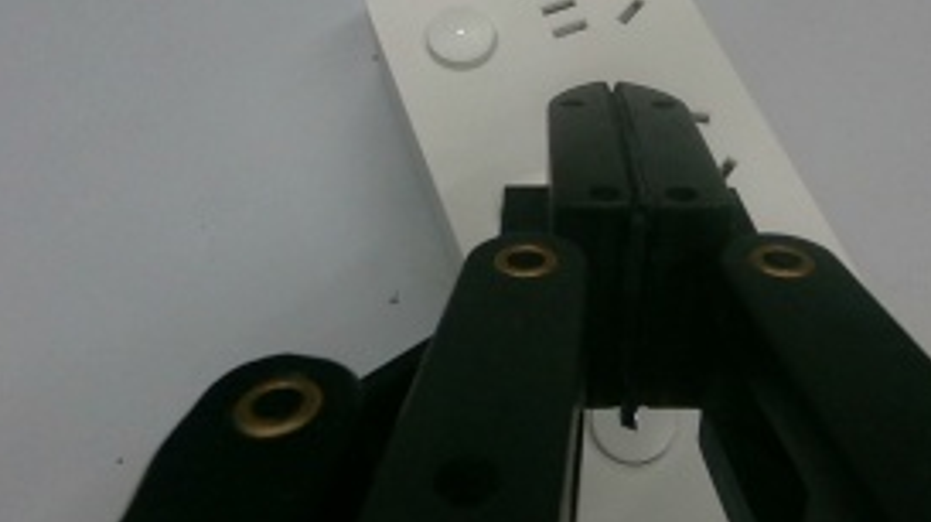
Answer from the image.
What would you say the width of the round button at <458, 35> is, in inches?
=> 0.6
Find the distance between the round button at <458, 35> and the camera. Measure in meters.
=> 0.158
